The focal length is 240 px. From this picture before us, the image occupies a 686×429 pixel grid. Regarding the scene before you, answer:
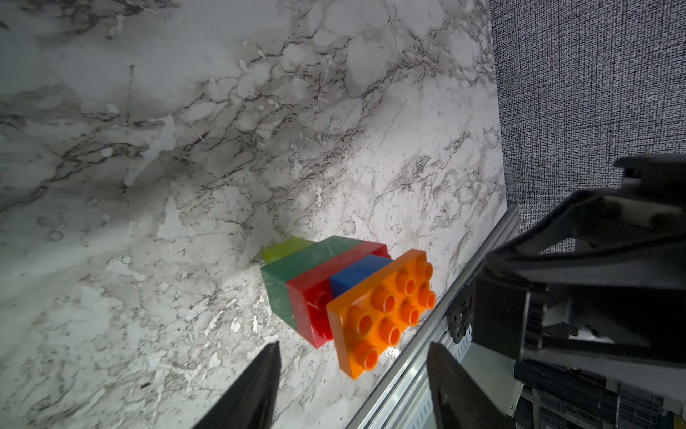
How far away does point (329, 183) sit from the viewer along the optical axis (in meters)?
0.23

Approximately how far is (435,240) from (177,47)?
1.178ft

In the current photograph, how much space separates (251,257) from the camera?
187 mm

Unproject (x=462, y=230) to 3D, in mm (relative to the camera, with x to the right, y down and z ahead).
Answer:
(203, 20, 437)

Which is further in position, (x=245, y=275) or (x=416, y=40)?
(x=416, y=40)

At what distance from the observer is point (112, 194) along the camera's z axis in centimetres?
13.3

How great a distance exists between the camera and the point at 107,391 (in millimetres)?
138

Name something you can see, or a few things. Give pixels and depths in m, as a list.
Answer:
- orange brick [383, 315]: 0.110 m

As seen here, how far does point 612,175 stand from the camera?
1.580 feet

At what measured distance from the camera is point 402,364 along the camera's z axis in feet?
1.11

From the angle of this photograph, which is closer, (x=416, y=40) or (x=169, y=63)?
(x=169, y=63)

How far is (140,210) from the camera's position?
0.465 ft

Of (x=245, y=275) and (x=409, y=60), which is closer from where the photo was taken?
(x=245, y=275)

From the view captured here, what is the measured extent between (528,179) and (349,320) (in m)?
0.66

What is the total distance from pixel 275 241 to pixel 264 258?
0.02m

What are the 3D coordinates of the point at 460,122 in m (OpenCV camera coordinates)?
(0.183, -0.150, 0.401)

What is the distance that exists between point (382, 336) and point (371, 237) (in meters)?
0.17

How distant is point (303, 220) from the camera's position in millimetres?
216
